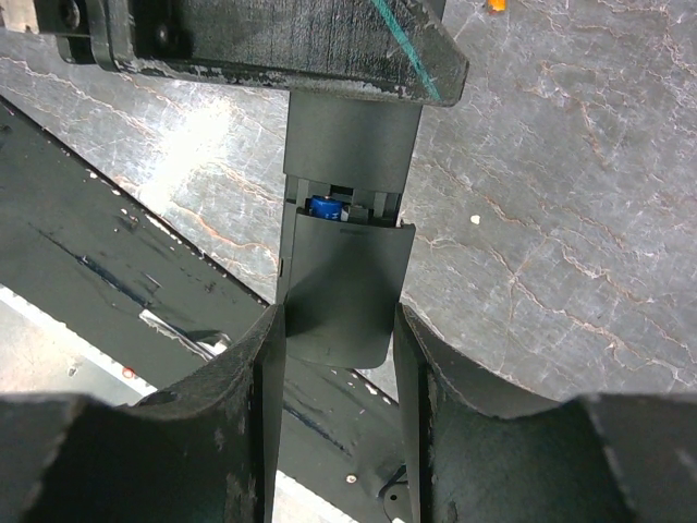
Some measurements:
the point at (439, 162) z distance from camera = 30 cm
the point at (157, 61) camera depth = 10 cm
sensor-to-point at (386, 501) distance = 37 cm
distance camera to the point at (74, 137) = 29 cm
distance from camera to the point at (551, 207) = 31 cm
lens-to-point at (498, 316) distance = 33 cm
